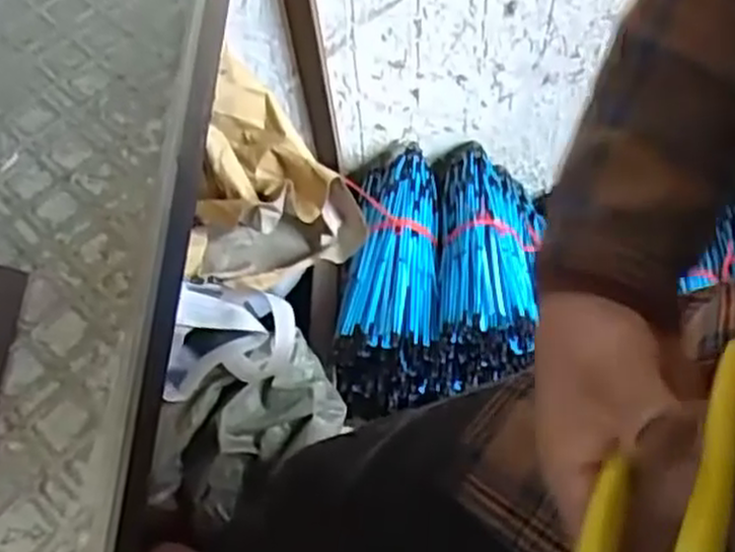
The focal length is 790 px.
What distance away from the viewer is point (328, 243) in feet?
3.231

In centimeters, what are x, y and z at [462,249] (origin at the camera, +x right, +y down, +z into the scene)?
(12.1, -3.5, 97.7)

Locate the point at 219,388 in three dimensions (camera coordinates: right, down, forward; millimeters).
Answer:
(-159, 121, 896)

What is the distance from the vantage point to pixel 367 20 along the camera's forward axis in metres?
0.908

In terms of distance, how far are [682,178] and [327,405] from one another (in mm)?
654

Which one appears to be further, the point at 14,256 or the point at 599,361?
the point at 14,256

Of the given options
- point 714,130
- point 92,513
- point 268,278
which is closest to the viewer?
point 92,513

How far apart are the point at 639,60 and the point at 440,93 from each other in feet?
2.317

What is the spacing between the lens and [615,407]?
0.867 feet

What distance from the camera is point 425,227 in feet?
3.315

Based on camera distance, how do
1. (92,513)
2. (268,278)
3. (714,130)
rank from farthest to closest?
1. (268,278)
2. (714,130)
3. (92,513)

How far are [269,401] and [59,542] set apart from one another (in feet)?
2.122

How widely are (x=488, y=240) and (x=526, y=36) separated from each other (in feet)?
0.831

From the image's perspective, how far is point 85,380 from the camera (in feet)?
0.973

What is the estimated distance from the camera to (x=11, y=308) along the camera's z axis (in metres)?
0.310

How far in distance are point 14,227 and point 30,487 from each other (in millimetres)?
109

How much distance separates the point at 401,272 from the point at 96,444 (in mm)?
698

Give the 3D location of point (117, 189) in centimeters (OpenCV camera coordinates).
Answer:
(-10.3, -3.7, 33.9)

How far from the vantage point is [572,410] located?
27.2 centimetres

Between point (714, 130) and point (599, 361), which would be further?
point (714, 130)

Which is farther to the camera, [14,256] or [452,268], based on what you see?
[452,268]

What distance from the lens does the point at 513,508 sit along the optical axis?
47.1 cm

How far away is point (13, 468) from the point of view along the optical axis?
0.931 ft
